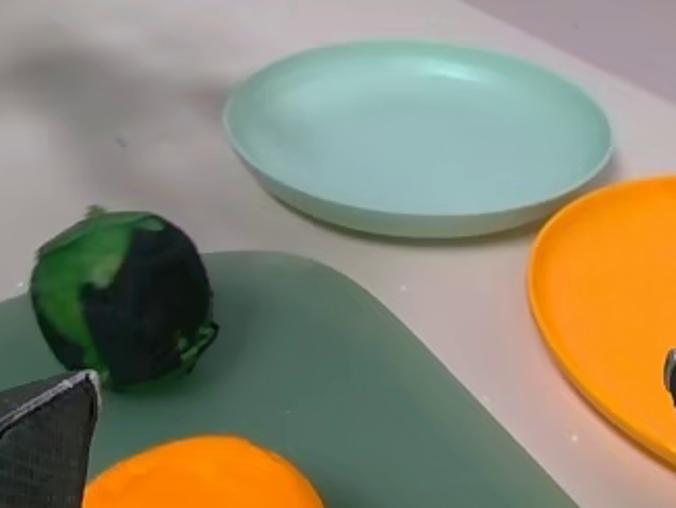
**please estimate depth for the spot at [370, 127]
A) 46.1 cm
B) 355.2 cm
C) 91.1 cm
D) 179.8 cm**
A)

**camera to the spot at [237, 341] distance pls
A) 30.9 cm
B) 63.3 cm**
A)

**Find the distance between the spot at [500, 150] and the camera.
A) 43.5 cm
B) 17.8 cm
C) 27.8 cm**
A)

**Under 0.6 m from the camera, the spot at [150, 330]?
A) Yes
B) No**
A)

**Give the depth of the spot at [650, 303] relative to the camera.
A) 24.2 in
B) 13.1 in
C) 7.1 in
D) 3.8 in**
B)

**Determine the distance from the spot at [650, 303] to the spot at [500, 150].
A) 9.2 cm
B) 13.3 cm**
B)

